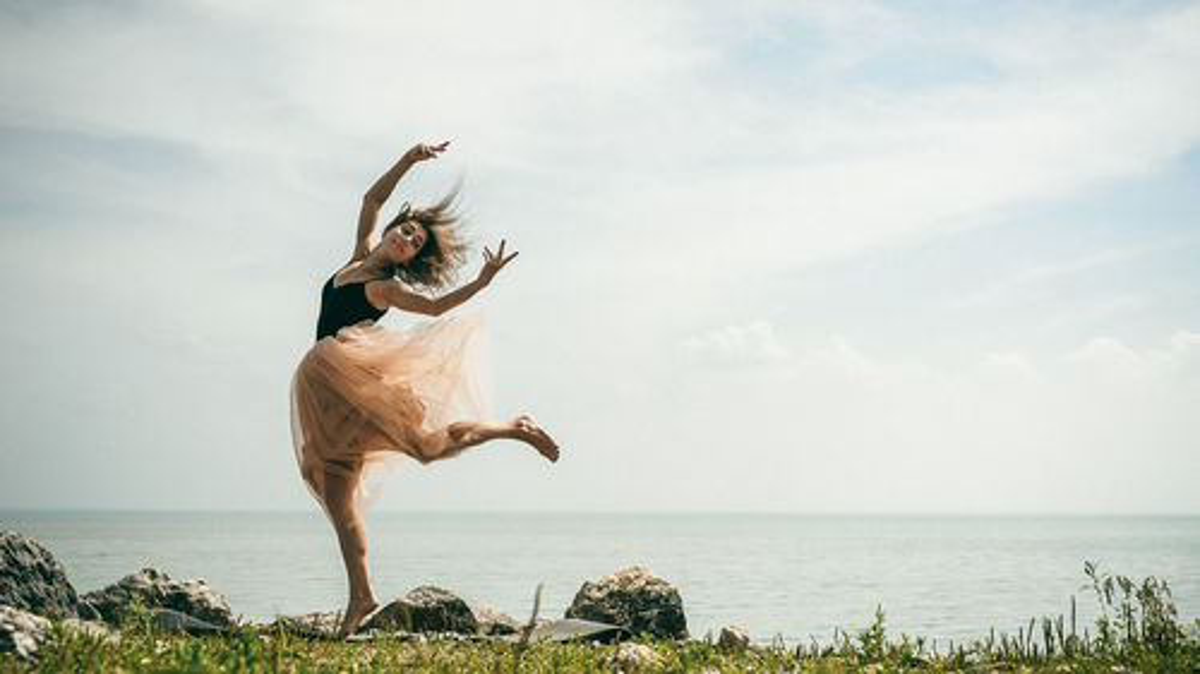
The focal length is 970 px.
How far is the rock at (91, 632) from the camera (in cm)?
547.7
